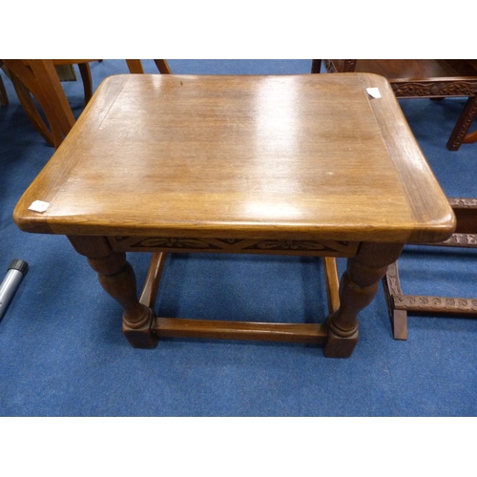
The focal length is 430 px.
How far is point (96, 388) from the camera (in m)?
0.863
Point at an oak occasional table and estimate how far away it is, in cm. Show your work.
Location: (242, 188)
Opposite edges: (29, 188), (441, 192)
Span in pixels = √((441 - 29)² + (192 - 188)²) = 412 px
Real span ≈ 64.4 cm
Distance = focal length × real span / span in pixels = 430 × 64.4 / 412 = 67.2 cm
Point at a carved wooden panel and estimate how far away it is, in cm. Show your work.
Location: (233, 246)
Opposite edges: (111, 242), (357, 248)
Span in pixels = √((357 - 111)² + (248 - 242)²) = 246 px
Real span ≈ 37.4 cm
Distance = focal length × real span / span in pixels = 430 × 37.4 / 246 = 65.4 cm
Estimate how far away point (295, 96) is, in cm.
79.1
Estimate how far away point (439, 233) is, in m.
0.573
